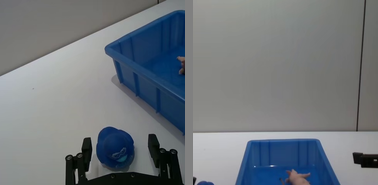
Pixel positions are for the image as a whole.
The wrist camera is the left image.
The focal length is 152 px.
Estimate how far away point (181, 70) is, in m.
0.253
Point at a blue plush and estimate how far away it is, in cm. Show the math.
Pixel: (115, 149)
Endpoints: (96, 148), (134, 148)
Apparent size = 134 - 96 = 38 px
Physical size: about 4.2 cm
Depth = focal length * physical size / apparent size = 152 * 4.2 / 38 = 16.8 cm
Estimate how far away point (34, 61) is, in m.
0.410
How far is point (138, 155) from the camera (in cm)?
17.9
